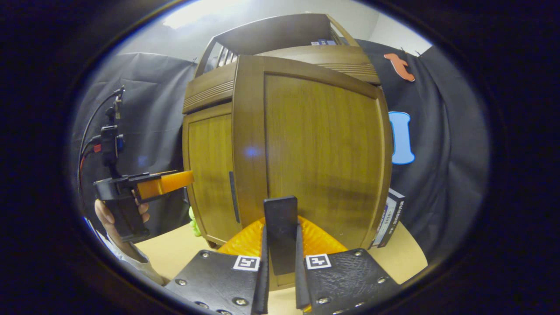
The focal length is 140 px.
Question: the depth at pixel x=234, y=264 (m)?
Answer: 0.054m.

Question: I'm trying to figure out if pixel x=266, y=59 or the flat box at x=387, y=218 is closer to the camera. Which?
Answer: Pixel x=266, y=59.

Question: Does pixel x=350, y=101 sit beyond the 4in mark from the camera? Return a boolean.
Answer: True

